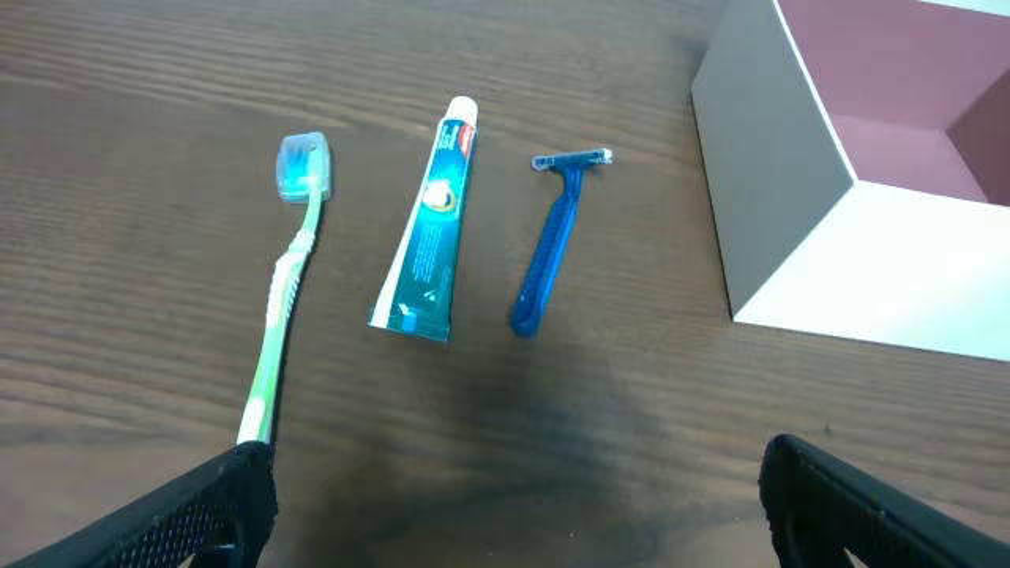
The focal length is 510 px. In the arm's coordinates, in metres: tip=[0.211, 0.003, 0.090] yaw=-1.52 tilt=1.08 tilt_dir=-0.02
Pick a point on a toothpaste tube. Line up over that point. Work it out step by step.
Toothpaste tube: at (412, 313)
Where the gripper would land: (465, 551)
Offset right in the image ≈ -0.029 m
Offset up in the image ≈ 0.089 m
Image right, in the arm's axes = (cos(yaw), sin(yaw)) = (cos(-1.52), sin(-1.52)) = (0.051, -0.999)
Image up, in the arm's axes = (-sin(yaw), cos(yaw)) = (0.999, 0.051)
Move = offset right × image right + offset up × image up = -0.029 × (0.051, -0.999) + 0.089 × (0.999, 0.051) = (0.087, 0.034) m
Goal = tip + move = (0.211, 0.003) + (0.087, 0.034) = (0.298, 0.037) m
Length of the move = √(0.087² + 0.034²) = 0.093 m
Lined up to begin with (within 0.02 m)? 0.093 ≥ 0.02, so no
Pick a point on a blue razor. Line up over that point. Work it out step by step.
Blue razor: at (570, 164)
Where the gripper would land: (465, 551)
Offset right in the image ≈ 0.047 m
Offset up in the image ≈ 0.193 m
Image right, in the arm's axes = (cos(yaw), sin(yaw)) = (cos(-1.52), sin(-1.52)) = (0.051, -0.999)
Image up, in the arm's axes = (-sin(yaw), cos(yaw)) = (0.999, 0.051)
Move = offset right × image right + offset up × image up = 0.047 × (0.051, -0.999) + 0.193 × (0.999, 0.051) = (0.195, -0.037) m
Goal = tip + move = (0.211, 0.003) + (0.195, -0.037) = (0.406, -0.034) m
Length of the move = √(0.195² + (-0.037)²) = 0.198 m
Lined up to begin with (within 0.02 m)? 0.198 ≥ 0.02, so no
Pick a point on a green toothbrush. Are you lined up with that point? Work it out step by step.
Green toothbrush: at (303, 158)
Where the gripper would land: (465, 551)
Offset right in the image ≈ -0.091 m
Offset up in the image ≈ 0.172 m
Image right, in the arm's axes = (cos(yaw), sin(yaw)) = (cos(-1.52), sin(-1.52)) = (0.051, -0.999)
Image up, in the arm's axes = (-sin(yaw), cos(yaw)) = (0.999, 0.051)
Move = offset right × image right + offset up × image up = -0.091 × (0.051, -0.999) + 0.172 × (0.999, 0.051) = (0.167, 0.100) m
Goal = tip + move = (0.211, 0.003) + (0.167, 0.100) = (0.378, 0.103) m
Length of the move = √(0.167² + 0.100²) = 0.195 m
Lined up (within 0.02 m)? 0.195 ≥ 0.02, so no
